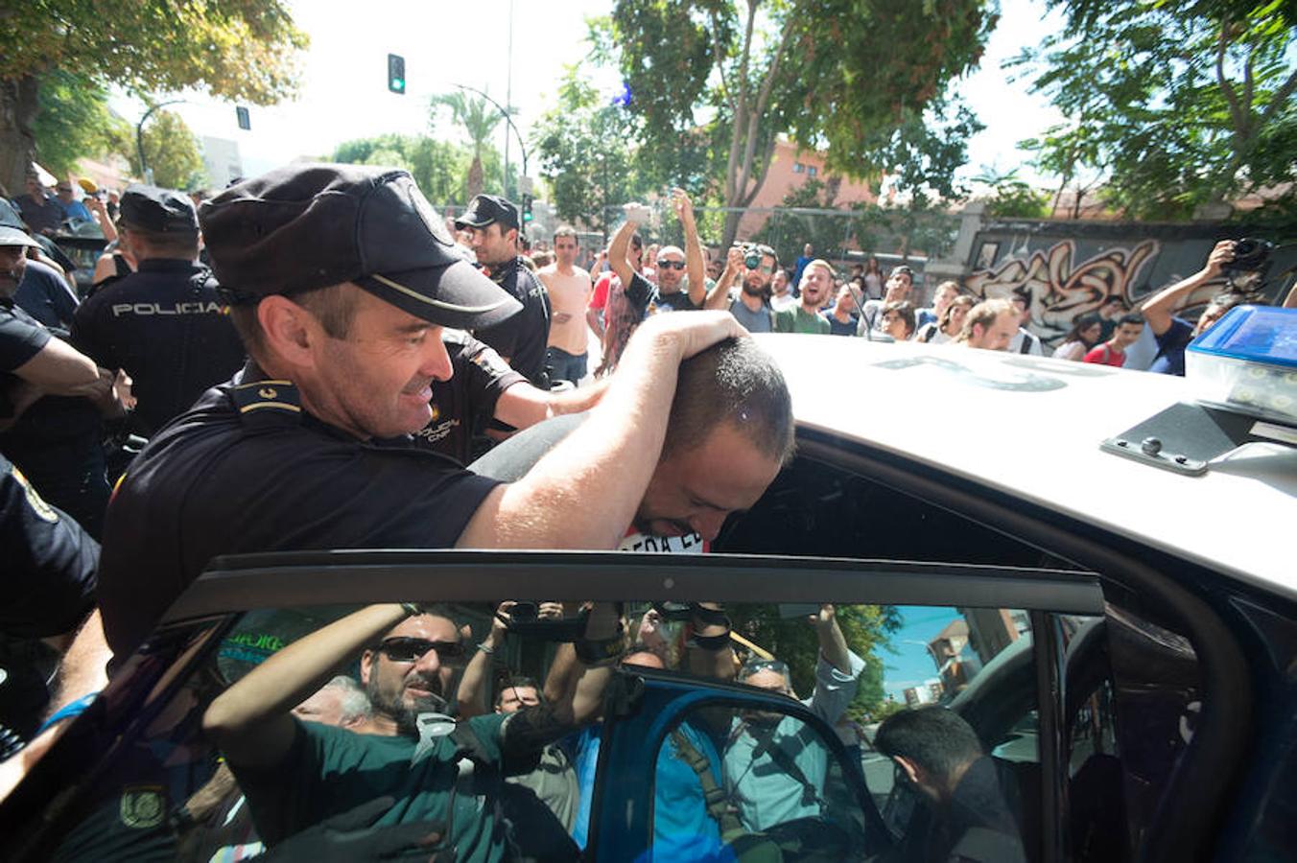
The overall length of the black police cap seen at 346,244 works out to 30.4 centimeters.
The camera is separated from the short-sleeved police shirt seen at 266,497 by 59.0 centimeters.
